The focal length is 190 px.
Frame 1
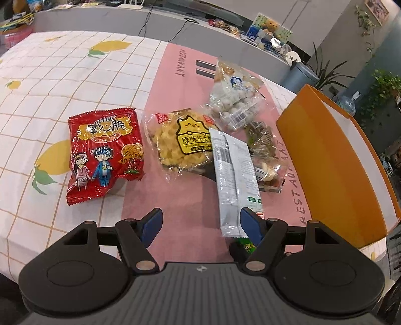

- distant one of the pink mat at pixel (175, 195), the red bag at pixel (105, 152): pink mat
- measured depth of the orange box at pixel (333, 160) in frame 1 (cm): 22.5
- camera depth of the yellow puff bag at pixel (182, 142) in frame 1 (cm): 20.2
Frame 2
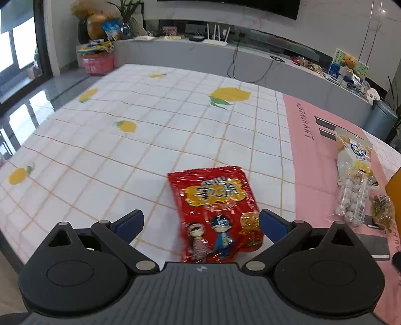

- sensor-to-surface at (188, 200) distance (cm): 18.4
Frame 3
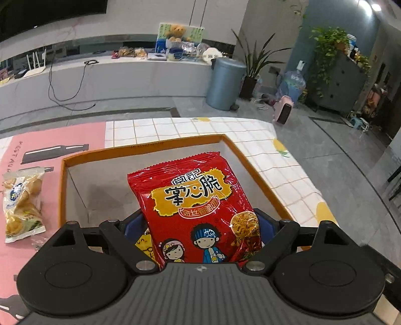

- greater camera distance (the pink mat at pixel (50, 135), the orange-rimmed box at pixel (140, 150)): pink mat
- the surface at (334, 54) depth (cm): 145.7
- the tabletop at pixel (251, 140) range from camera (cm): 44.4
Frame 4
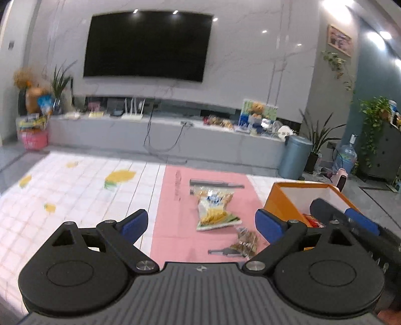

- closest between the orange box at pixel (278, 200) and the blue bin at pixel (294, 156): orange box
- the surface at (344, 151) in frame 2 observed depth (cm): 25.5
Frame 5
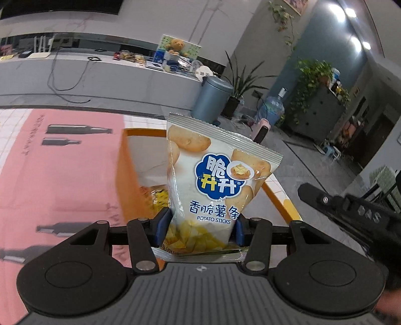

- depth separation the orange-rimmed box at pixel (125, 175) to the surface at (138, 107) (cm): 111.4
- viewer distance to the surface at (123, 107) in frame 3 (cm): 119.0
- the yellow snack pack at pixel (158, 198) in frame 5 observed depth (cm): 27.8
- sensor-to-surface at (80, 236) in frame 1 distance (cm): 7.4
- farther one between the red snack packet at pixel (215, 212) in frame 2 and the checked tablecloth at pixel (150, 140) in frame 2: checked tablecloth
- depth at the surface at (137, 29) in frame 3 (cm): 109.7
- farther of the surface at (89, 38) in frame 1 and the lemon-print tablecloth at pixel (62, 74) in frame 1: surface at (89, 38) in frame 1
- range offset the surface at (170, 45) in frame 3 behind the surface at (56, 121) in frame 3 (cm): 21.9
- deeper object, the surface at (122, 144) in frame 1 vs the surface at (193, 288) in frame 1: surface at (122, 144) in frame 1
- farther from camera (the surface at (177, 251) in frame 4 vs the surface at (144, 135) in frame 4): surface at (144, 135) in frame 4
